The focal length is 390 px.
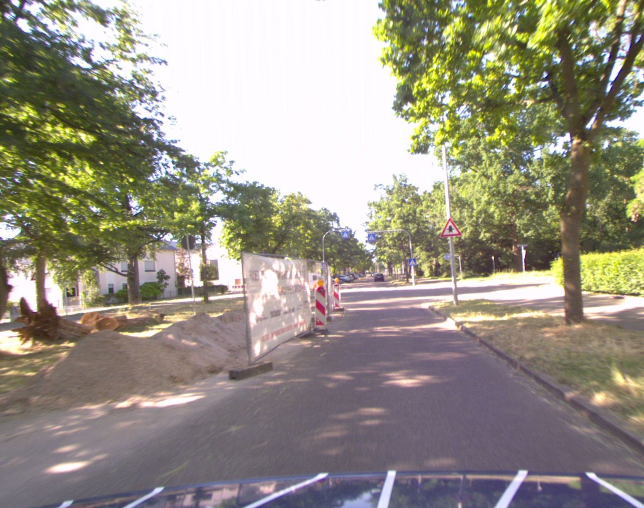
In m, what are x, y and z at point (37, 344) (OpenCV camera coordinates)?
(-7.10, 2.39, 11.38)

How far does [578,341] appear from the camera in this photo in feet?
19.4

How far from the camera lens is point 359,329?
1168cm

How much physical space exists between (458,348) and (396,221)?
39180 mm

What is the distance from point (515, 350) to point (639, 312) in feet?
18.1

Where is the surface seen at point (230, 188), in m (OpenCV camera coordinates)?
(-6.10, -4.55, 29.62)

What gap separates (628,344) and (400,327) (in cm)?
647

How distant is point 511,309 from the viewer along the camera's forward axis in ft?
39.7

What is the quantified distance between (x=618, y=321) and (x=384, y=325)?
6.39 meters

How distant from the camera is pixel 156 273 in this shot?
57490 mm

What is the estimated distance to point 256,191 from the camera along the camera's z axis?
3040cm

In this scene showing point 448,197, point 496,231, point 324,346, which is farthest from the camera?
point 496,231

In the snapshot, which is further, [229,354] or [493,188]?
[493,188]

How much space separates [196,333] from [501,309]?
31.0 feet

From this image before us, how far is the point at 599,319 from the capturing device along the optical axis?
8649 mm

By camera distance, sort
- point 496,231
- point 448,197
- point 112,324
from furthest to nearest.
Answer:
point 496,231 > point 448,197 > point 112,324

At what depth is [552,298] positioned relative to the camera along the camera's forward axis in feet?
47.0

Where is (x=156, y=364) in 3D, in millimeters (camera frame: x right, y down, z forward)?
(-2615, 1850, 6892)

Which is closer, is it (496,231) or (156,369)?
(156,369)

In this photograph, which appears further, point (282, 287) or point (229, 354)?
point (229, 354)

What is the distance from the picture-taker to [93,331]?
12.6 meters

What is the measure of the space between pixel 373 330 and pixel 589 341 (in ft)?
20.5

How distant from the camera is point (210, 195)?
26.5m
